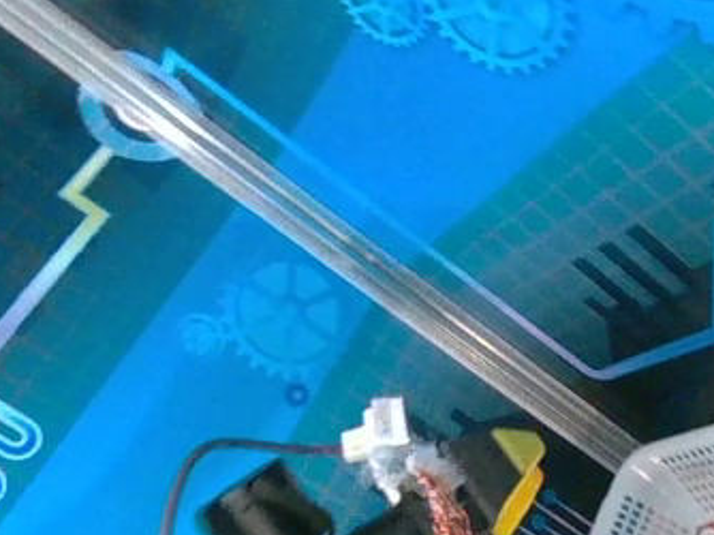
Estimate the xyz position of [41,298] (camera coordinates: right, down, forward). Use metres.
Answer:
(-0.314, 0.034, 0.870)

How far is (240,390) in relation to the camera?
35.78 inches

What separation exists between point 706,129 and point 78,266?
620 millimetres

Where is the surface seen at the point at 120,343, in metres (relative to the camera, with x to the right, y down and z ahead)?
(-0.241, 0.080, 0.883)

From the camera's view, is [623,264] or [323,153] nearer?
[623,264]

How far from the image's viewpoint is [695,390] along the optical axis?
0.875 metres

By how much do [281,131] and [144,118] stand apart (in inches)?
6.28

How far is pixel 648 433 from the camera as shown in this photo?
0.995 meters

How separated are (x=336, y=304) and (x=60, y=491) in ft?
1.162

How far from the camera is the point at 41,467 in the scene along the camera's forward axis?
2.683 feet

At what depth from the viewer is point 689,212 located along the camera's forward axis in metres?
0.693

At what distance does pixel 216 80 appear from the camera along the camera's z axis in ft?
2.966

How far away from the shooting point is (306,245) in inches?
38.83

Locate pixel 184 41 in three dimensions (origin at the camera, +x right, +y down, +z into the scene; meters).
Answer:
(-0.168, -0.221, 0.881)

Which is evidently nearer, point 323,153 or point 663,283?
point 663,283

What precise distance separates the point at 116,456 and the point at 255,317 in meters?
0.209

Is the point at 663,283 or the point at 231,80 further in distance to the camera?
the point at 231,80

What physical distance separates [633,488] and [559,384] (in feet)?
0.633

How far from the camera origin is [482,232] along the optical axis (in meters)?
0.863

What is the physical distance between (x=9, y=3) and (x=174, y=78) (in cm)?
18.0

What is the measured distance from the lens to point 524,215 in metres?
0.810
